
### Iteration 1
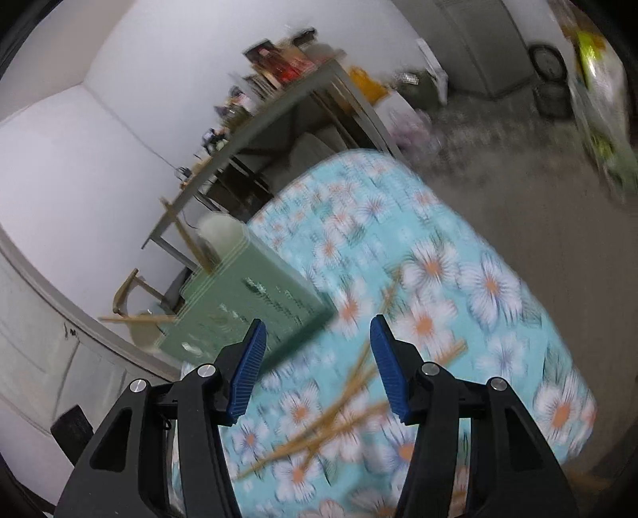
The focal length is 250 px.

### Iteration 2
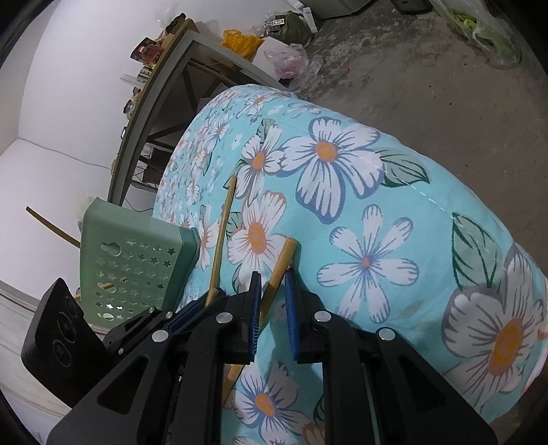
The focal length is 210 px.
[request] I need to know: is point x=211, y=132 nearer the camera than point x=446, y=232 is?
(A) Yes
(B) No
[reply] B
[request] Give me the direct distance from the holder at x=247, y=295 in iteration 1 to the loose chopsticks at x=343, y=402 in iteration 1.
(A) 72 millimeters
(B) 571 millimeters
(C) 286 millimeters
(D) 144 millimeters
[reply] D
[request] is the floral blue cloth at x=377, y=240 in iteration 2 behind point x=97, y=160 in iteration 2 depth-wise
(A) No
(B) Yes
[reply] A
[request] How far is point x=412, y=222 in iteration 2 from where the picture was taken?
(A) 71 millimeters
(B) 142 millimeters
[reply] A
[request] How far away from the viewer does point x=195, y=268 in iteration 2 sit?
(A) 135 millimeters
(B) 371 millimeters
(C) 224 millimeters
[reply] C
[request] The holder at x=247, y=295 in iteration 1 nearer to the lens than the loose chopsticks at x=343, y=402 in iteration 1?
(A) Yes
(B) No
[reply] B
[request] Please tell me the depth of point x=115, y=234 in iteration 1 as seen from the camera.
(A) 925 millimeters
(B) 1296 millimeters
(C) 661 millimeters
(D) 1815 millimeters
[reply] B
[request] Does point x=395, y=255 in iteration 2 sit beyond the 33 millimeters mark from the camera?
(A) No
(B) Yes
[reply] B
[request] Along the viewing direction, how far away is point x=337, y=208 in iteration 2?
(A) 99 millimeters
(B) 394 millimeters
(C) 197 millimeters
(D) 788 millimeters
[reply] A
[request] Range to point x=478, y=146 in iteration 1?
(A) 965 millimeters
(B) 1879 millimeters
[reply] A
